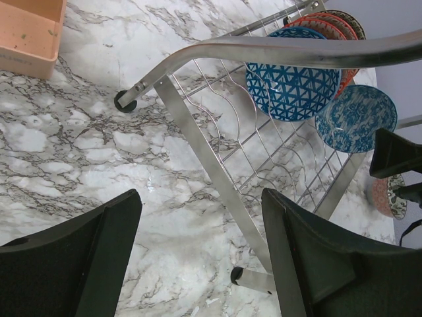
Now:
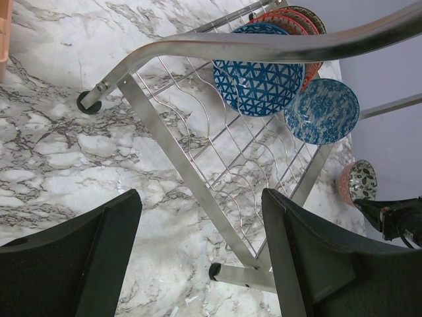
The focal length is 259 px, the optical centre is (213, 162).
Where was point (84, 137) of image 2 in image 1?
[119, 134]
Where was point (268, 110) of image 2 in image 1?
[299, 115]
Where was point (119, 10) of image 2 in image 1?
[157, 14]
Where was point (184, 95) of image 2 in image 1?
[216, 97]
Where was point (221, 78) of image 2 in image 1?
[253, 81]
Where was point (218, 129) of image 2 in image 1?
[248, 133]
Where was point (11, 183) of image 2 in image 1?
[52, 174]
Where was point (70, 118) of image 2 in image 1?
[107, 116]
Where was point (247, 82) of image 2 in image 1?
[279, 87]
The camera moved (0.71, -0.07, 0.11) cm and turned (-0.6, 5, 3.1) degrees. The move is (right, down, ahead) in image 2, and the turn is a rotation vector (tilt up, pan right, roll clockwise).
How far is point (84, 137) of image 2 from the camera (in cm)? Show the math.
Match in image 1: (119, 134)
Lens distortion: small
Corrected for the turn = (119, 134) rotated by (0.6, -5, -3.1) degrees = (91, 136)
Parallax in x = 91 - 84 = 7 px, too small to triangulate
Estimated depth ~ 26.5 cm
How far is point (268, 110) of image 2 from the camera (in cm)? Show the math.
Match in image 1: (299, 115)
Lens distortion: small
Corrected for the turn = (299, 115) rotated by (0.6, -5, -3.1) degrees = (272, 109)
Parallax in x = 272 - 268 = 4 px, too small to triangulate
Estimated depth ~ 35.2 cm
